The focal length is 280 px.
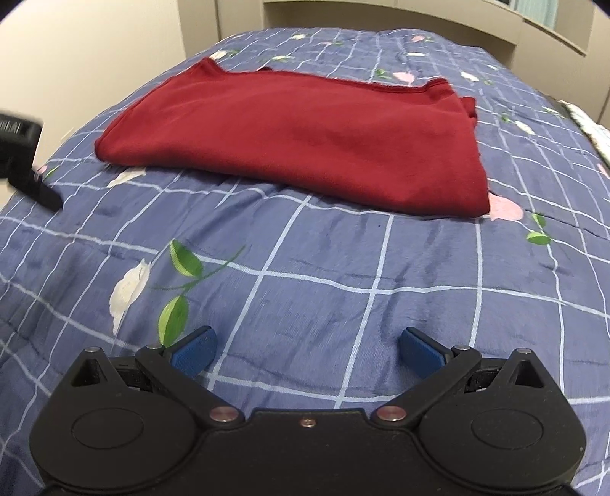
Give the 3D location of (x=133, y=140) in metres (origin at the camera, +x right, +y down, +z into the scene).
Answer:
(-0.189, -0.132, 0.246)

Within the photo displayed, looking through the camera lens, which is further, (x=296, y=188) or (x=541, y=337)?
(x=296, y=188)

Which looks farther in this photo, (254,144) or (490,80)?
(490,80)

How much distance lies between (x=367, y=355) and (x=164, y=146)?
0.242 m

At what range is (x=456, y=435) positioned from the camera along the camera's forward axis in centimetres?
4.5

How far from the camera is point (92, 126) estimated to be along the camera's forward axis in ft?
1.130

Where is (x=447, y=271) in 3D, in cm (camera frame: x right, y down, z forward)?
(8.8, 0.5, 16.7)

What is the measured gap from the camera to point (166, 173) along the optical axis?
0.239m

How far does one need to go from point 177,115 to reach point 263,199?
0.531 feet

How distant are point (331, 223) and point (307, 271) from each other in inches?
1.78

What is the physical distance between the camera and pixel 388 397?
12.9 cm

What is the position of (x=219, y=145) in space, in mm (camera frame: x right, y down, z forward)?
(-77, -101, 223)

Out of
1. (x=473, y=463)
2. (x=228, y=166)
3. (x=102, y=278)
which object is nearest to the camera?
(x=473, y=463)

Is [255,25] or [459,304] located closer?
[459,304]

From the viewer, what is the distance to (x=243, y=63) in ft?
1.534

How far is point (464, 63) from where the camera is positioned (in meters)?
0.540

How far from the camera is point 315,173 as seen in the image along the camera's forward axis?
21.0cm

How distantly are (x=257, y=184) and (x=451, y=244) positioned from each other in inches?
6.06

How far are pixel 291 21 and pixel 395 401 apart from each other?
189.0 cm

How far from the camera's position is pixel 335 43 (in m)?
0.604

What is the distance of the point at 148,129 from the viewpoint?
251mm

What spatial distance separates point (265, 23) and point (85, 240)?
1623 mm

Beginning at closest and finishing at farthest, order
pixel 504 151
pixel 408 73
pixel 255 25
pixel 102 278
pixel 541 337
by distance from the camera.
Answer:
pixel 541 337 < pixel 102 278 < pixel 504 151 < pixel 408 73 < pixel 255 25
